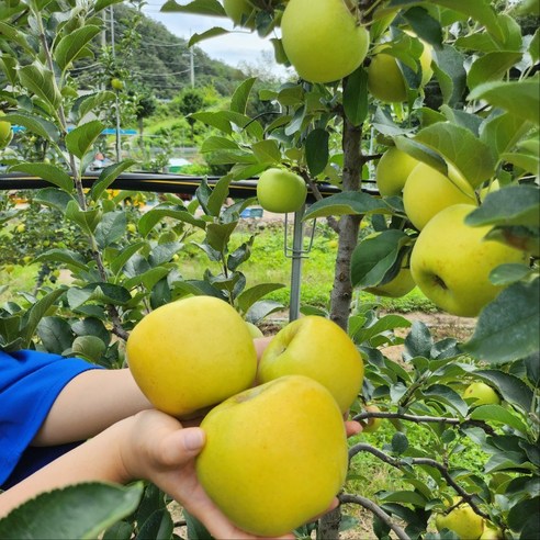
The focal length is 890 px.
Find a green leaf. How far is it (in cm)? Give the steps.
Position in the image: (347, 205)
Edge pixels: (307, 209), (390, 206)
Apparent span = sqrt((390 - 307)**2 + (209 - 206)**2) = 83 px
Physical span ~ 8.5 cm
Depth = focal length * physical span / apparent span = 890 * 8.5 / 83 = 91.1 cm
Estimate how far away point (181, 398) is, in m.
0.884
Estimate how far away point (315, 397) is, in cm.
83.3
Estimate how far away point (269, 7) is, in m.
1.016
